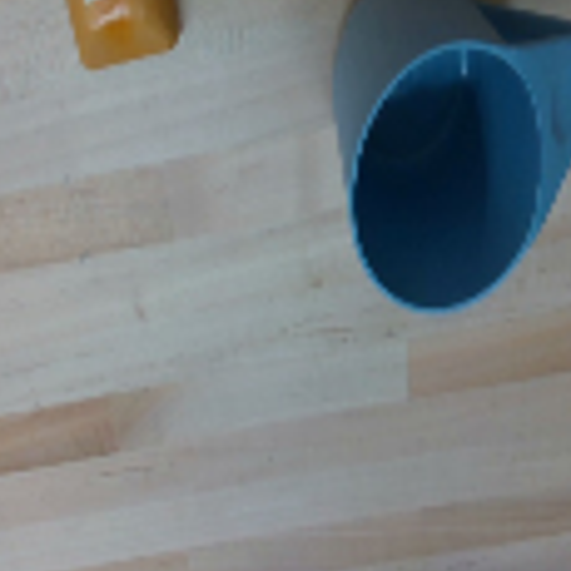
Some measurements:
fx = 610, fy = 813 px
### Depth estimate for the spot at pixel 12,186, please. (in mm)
359 mm.

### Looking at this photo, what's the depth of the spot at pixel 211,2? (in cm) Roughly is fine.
33 cm.

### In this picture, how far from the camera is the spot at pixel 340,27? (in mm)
335 mm.

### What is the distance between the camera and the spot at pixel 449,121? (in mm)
360 mm.

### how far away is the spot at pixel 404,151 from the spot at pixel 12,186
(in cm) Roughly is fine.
23 cm.

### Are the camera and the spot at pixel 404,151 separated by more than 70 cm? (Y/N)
N.

